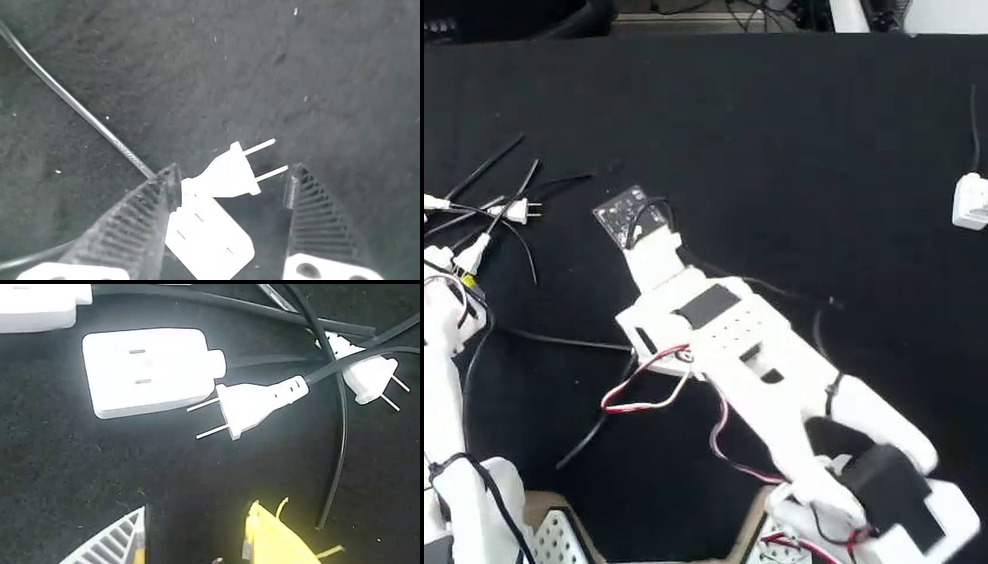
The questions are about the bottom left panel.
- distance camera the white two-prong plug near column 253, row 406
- Approx. 6.3 inches
